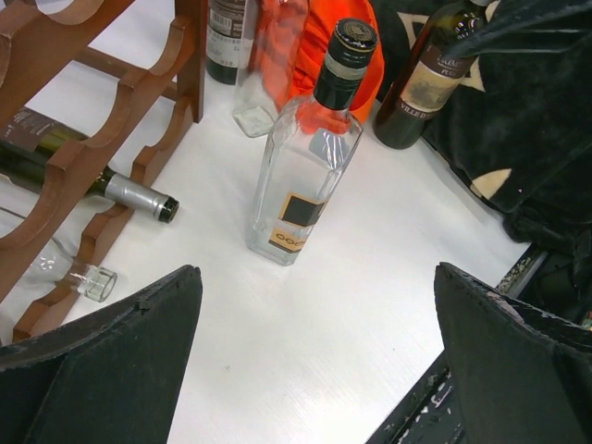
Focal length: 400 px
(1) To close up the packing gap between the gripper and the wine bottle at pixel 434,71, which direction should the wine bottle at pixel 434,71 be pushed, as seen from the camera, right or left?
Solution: left
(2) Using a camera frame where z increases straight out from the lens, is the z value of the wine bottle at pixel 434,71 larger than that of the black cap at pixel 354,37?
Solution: yes
